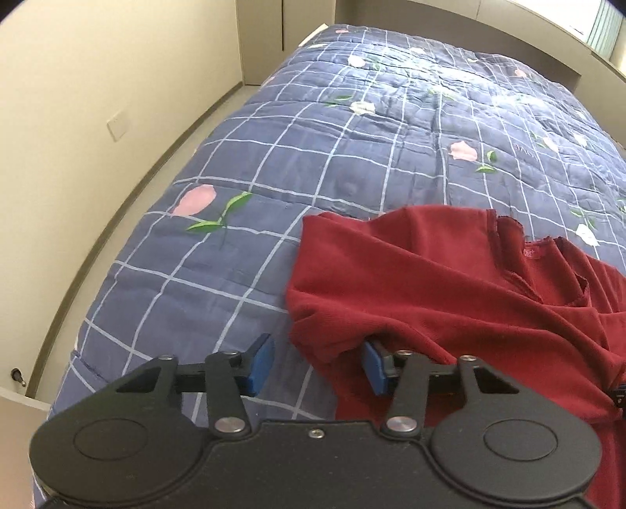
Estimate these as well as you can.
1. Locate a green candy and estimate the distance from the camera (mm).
no green candy visible
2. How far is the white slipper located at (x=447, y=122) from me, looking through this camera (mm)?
not in this picture
3. please estimate depth for the surface at (x=191, y=77)
Answer in mm.
1065 millimeters
4. Need depth of the blue checked quilt located at (x=313, y=165) from the camera. Answer in mm.
309 millimeters
